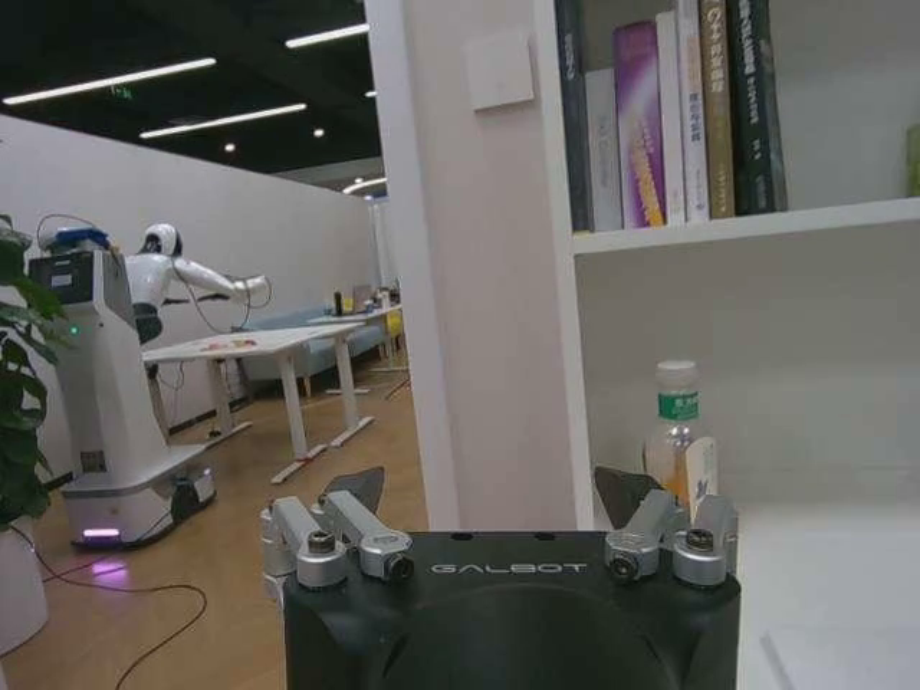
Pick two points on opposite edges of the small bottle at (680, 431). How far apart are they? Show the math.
Real size ≈ 5.0 cm
Endpoints: (655, 427), (705, 436)
Size in the image = √((705 − 655)² + (436 − 427)²) = 51 px
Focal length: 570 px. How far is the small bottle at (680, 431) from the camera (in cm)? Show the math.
Depth = focal length × real size / size in the image = 570 × 5.0 / 51 = 55.9 cm
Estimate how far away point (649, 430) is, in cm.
80.1
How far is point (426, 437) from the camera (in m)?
0.877
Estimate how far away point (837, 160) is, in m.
0.690
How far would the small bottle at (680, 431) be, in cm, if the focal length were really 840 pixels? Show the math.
Depth = focal length × real size / size in the image = 840 × 5.0 / 51 = 82.4 cm
